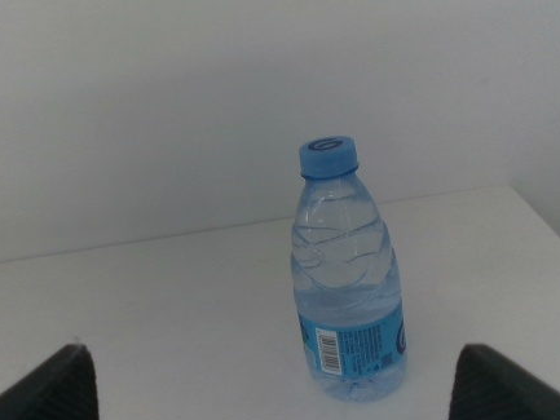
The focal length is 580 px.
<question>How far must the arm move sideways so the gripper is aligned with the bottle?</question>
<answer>5.0 cm to the right</answer>
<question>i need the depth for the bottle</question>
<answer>33.0 cm</answer>
